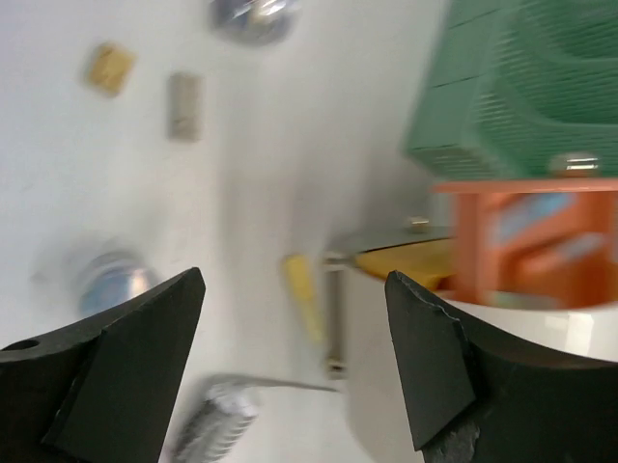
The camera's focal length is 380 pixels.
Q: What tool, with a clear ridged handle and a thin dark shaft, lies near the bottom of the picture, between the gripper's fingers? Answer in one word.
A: Screwdriver
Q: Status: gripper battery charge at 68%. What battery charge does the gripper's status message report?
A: The gripper's battery charge is reported as 68%.
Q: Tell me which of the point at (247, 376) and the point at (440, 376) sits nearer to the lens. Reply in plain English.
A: In the depth comparison of the point at (247, 376) and the point at (440, 376), the closer one is the point at (440, 376).
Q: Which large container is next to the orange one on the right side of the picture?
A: A green basket
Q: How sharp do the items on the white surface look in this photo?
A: They look blurry and out of focus.
